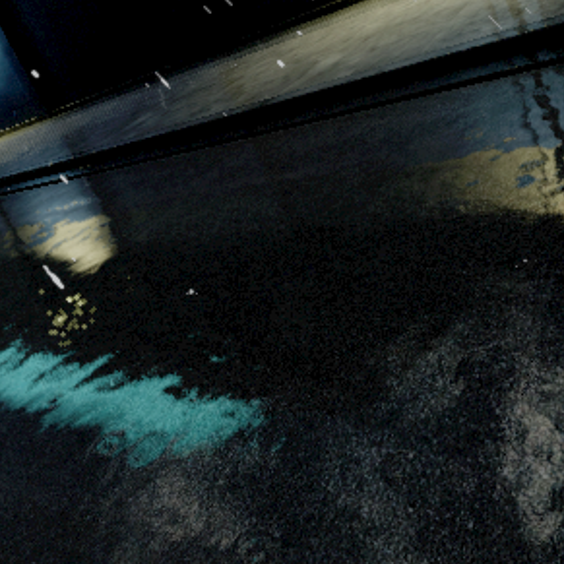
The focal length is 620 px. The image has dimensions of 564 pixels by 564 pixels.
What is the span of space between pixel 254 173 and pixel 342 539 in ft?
15.8

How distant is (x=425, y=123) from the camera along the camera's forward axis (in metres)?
5.93

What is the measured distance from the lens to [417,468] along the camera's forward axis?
268 cm

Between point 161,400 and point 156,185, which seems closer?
point 161,400

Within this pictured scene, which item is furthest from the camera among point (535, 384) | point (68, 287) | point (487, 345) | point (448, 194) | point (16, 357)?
point (68, 287)

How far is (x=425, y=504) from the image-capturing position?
2.53 meters

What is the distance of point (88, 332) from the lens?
5061 millimetres

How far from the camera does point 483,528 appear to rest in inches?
93.1

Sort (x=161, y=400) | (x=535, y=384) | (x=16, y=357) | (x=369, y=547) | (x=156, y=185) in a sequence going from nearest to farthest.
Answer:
1. (x=369, y=547)
2. (x=535, y=384)
3. (x=161, y=400)
4. (x=16, y=357)
5. (x=156, y=185)

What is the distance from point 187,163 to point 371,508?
663 centimetres

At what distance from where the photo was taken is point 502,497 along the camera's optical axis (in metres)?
2.43

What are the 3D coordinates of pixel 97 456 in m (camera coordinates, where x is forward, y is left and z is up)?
(3.62, 1.02, -0.92)

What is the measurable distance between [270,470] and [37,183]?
34.7 feet

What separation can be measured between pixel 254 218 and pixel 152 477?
2858mm

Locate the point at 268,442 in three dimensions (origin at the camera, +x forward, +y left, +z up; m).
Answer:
(3.15, 0.08, -0.72)

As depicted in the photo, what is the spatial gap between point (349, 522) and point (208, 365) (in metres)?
1.55

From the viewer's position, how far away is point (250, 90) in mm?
9944

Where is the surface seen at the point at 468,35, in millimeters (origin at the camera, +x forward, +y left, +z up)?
(7045, -2205, 2921)

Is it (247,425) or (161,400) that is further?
(161,400)

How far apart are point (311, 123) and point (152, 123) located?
4738mm

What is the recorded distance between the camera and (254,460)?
10.1ft

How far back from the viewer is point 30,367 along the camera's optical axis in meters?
4.96

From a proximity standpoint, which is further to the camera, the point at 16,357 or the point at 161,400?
the point at 16,357
